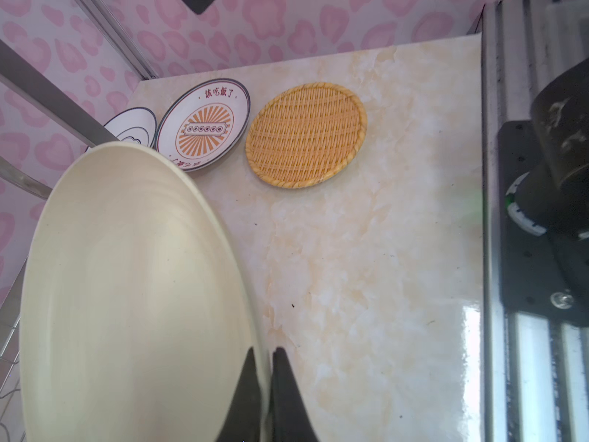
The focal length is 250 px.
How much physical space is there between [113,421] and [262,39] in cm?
60.4

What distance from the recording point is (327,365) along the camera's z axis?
0.265 m

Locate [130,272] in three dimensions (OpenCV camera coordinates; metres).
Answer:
(-0.103, 0.030, 0.143)

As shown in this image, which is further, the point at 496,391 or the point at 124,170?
the point at 496,391

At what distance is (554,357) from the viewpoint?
0.774 feet

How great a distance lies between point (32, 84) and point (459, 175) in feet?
1.354

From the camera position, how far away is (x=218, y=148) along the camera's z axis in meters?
0.424

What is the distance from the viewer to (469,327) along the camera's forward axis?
0.835ft

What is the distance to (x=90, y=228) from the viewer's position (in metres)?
0.146

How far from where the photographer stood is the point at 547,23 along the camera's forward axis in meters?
0.363

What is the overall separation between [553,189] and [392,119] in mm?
192

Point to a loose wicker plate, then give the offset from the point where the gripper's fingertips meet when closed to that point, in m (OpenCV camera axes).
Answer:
(304,133), offset (0.026, -0.176, 0.292)

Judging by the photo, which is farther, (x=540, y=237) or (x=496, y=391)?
(x=540, y=237)

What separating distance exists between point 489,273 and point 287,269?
20.5cm

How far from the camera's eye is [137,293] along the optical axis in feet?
0.464

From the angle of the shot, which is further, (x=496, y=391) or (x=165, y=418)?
(x=496, y=391)

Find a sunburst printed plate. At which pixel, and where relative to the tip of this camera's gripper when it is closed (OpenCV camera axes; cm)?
[201, 124], offset (-16.8, -22.5, 36.5)

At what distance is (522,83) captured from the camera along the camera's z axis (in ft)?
1.115

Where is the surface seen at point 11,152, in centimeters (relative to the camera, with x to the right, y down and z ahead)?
(-53.9, -12.3, 40.8)
